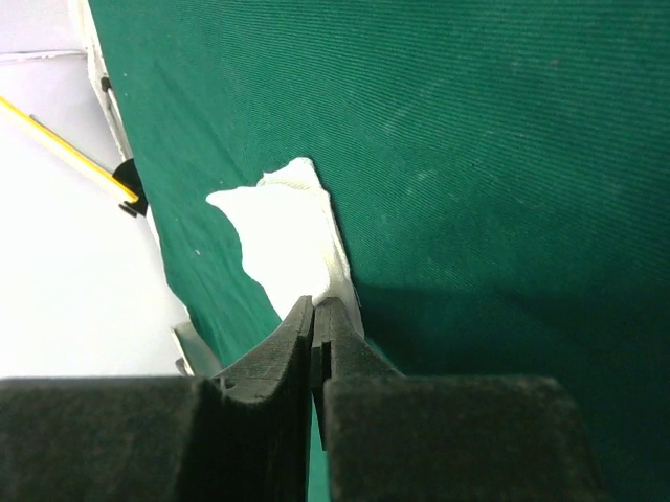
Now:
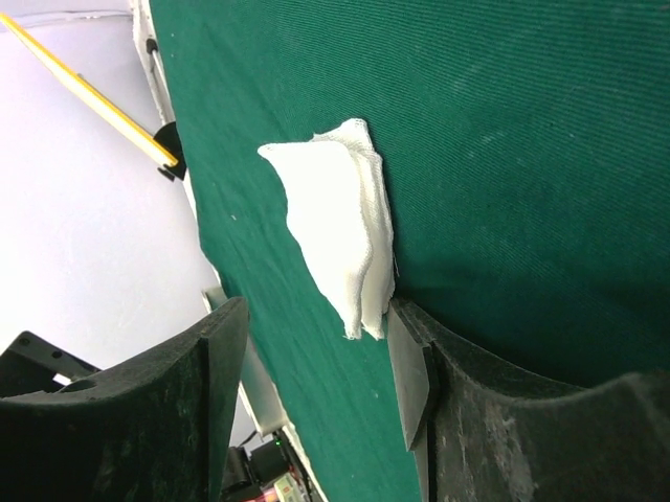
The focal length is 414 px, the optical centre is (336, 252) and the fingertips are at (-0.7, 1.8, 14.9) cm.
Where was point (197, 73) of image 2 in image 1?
[151, 112]
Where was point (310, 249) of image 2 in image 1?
[269, 283]
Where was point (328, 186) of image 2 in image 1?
[280, 222]
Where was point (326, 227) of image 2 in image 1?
[282, 262]
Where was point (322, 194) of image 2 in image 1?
[276, 230]
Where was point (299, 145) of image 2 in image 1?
[248, 190]
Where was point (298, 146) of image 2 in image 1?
[247, 192]
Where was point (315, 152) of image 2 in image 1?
[263, 195]
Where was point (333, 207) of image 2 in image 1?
[287, 243]
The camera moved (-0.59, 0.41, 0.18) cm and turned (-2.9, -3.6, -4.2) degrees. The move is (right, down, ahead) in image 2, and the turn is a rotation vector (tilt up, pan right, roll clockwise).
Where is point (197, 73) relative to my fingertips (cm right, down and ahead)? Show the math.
Same point in image 1: (151, 112)
Lens distortion: small
With the camera's turn undone = (151, 112) rotated by (2.9, 3.6, 4.2) degrees = (190, 80)
Shift in x = 190 - 197 = -7 px, too small to triangulate
Depth ~ 30.5 cm
Right of the camera ~ -10.4 cm
Down from the camera ~ -13.4 cm
Offset = (right, down, depth) - fingertips = (-10.4, -13.4, 30.5) - (-0.7, 1.8, 14.9) = (-9.7, -15.2, 15.6) cm
Between the fingers? no
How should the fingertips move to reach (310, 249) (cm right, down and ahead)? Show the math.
Same point in image 1: (269, 283)
Lens distortion: small
With the camera's turn undone = (269, 283) rotated by (2.9, 3.6, 4.2) degrees = (294, 258)
Shift in x = 294 - 310 = -16 px
Pixels from centre = 294 - 336 = -42 px
Depth = (focal length * move right - pixels from centre * move ahead) / shift = (414 * (-0.59) - (-42) * 0.18) / (-16) = (-244.26 - (-7.56)) / (-16) = -236.7 / (-16) = 14.8 cm
Right of the camera = (x - centre x) * depth / focal length = (310 - 336) * 14.8 / 414 = -0.9 cm
Down from the camera = (y - centre y) * depth / focal length = (249 - 252) * 14.8 / 414 = -0.1 cm
Offset = (right, down, depth) - fingertips = (-0.9, -0.1, 14.8) - (-0.7, 1.8, 14.9) = (-0.2, -1.9, -0.1) cm
Between the fingers? maybe
